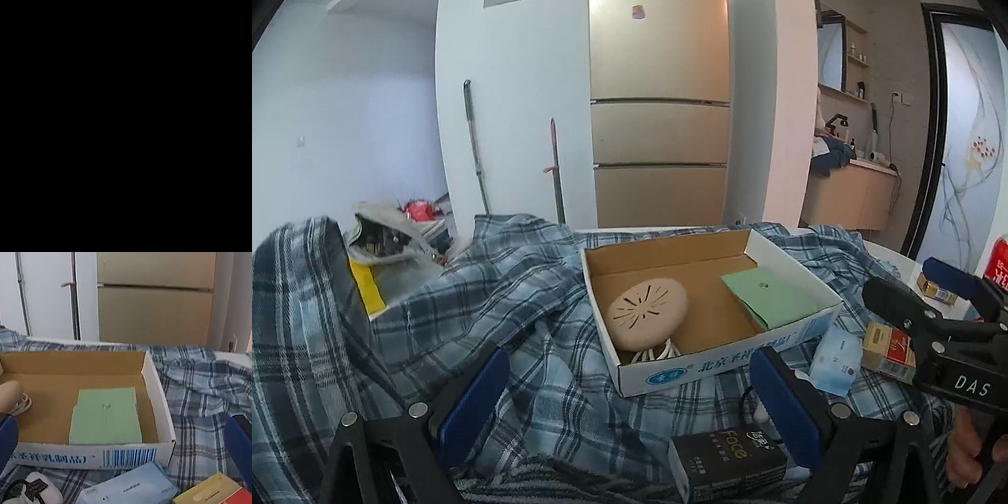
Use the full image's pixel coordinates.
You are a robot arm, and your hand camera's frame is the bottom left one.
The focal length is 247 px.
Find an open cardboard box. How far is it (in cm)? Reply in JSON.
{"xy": [56, 456], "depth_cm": 20.4}
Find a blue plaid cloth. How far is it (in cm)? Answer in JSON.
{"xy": [233, 398], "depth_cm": 30.0}
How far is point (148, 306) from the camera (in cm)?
108.3
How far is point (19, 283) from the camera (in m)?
1.659
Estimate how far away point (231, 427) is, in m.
0.096
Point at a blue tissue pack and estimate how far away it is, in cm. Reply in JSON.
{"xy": [126, 496], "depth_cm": 16.3}
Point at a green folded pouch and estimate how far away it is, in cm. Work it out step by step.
Position in the image: (106, 415)
Edges: (71, 418), (138, 414)
Apparent size = sqrt((138 - 71)**2 + (418 - 414)**2) = 67 px
Actual size ~ 7.0 cm
Distance = focal length * actual size / apparent size = 247 * 7.0 / 67 = 25.8 cm
